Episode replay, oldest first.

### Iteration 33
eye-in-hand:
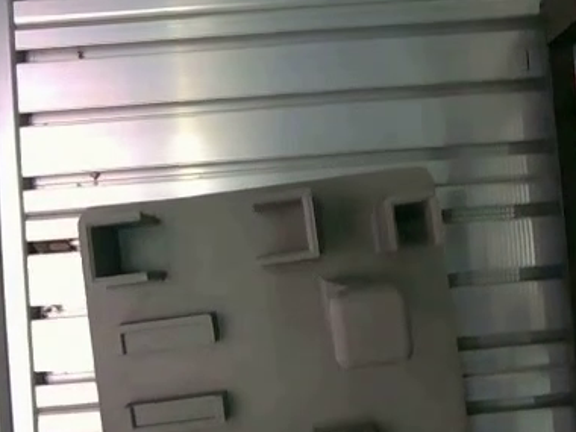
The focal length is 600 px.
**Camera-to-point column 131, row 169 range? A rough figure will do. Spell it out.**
Fifteen inches

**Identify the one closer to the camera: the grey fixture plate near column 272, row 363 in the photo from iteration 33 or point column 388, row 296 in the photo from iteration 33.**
Point column 388, row 296 in the photo from iteration 33


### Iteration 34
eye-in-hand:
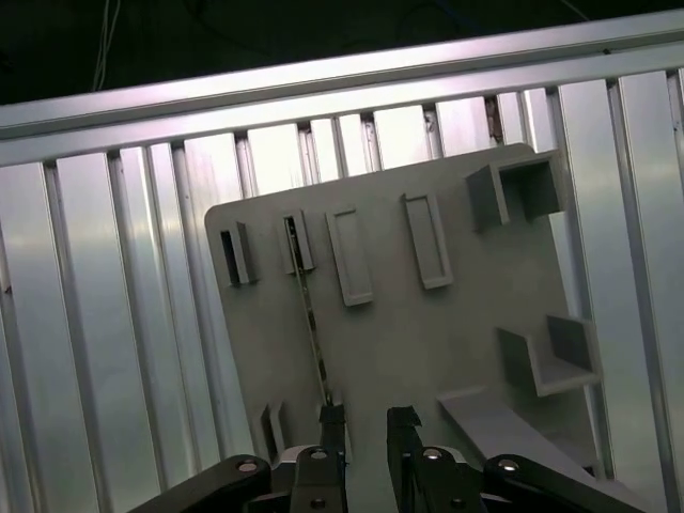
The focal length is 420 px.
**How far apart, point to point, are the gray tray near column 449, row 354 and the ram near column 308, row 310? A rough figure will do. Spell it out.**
Four inches


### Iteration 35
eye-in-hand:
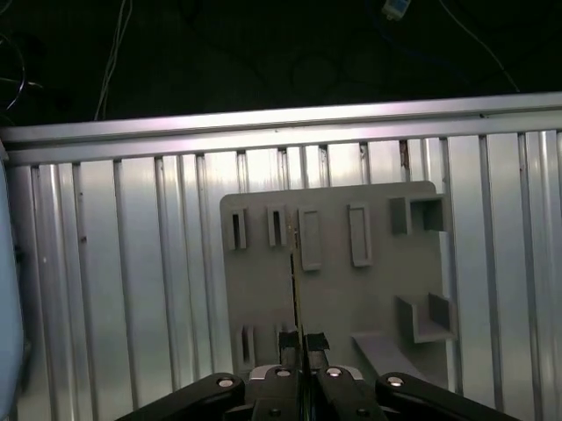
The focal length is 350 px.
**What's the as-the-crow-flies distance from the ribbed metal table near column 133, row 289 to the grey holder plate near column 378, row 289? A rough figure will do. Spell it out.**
Nine inches

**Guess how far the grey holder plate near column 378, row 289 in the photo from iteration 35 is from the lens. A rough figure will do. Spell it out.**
Thirteen inches

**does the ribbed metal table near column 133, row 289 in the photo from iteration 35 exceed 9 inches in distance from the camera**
Yes

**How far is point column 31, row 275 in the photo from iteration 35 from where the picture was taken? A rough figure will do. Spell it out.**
Thirteen inches

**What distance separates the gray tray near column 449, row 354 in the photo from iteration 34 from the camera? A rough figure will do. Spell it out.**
Ten inches

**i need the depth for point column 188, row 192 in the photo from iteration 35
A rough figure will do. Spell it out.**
Thirteen inches

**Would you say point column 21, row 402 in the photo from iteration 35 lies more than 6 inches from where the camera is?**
Yes

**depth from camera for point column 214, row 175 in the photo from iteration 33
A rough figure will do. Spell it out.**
Fifteen inches

